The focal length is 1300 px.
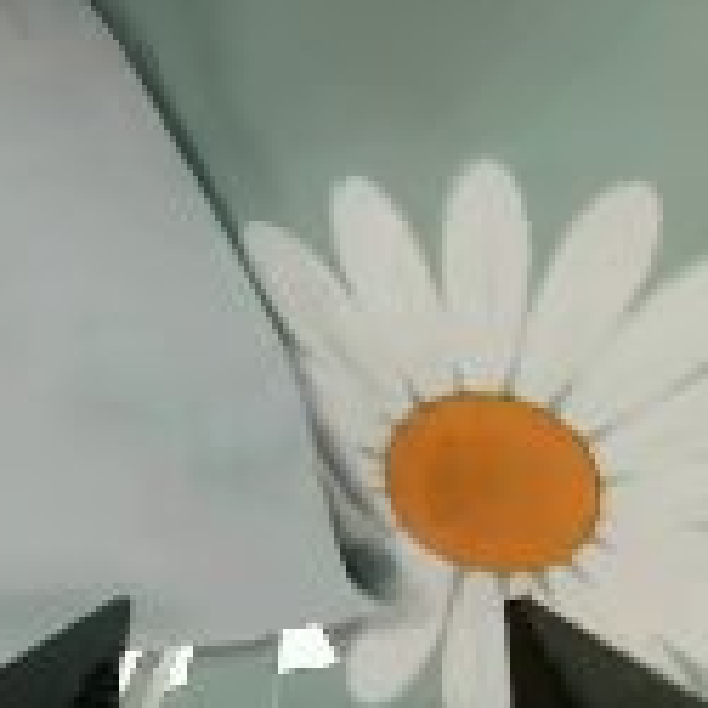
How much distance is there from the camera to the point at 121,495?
249 mm

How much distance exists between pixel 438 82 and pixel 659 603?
0.10 meters

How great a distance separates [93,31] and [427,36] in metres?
0.06

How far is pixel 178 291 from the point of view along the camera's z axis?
22.5cm

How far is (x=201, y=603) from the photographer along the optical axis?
0.836 ft

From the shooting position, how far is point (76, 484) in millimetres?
251

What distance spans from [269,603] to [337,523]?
0.03 meters

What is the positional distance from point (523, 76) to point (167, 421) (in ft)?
0.30

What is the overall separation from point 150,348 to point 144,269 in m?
0.02

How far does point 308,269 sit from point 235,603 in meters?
0.07

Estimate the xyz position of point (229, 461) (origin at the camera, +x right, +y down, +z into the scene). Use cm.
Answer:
(-2.3, 2.0, 23.8)

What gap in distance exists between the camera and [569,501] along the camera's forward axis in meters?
0.22

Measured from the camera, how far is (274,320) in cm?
22.2

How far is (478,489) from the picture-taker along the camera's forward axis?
0.22 metres

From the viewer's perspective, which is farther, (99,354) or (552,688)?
(99,354)

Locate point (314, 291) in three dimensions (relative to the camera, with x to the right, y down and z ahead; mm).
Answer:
(-7, -10, 217)

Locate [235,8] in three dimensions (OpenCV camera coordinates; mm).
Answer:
(-18, -53, 201)

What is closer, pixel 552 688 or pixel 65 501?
pixel 552 688

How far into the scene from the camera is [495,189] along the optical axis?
0.20 m

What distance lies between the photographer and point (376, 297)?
214mm
